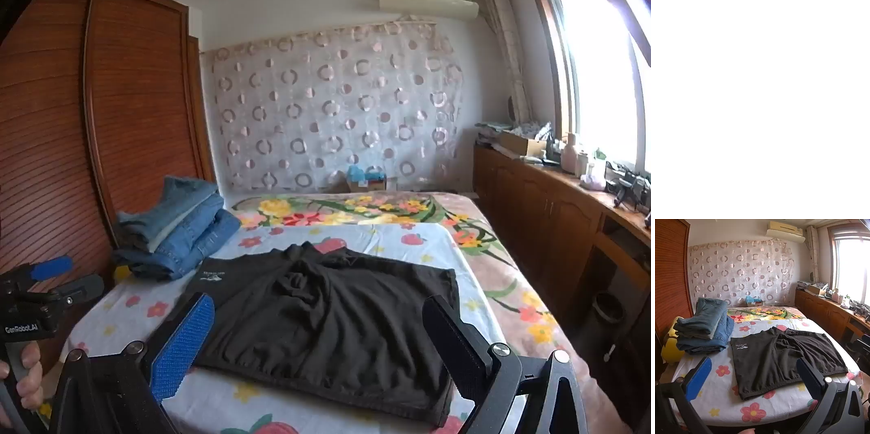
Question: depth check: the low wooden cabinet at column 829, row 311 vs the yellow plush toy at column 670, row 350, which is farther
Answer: The farther one is the low wooden cabinet.

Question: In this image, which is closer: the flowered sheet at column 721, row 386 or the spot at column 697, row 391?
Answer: That's the spot at column 697, row 391.

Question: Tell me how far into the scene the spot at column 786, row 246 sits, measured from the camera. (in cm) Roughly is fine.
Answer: The depth is 167 centimetres.

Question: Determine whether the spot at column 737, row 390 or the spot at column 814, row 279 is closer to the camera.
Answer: The spot at column 737, row 390, I think.

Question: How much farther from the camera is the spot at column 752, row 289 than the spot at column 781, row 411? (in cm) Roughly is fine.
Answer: Just about 188 centimetres.

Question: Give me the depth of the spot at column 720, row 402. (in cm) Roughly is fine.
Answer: 17 centimetres or so.

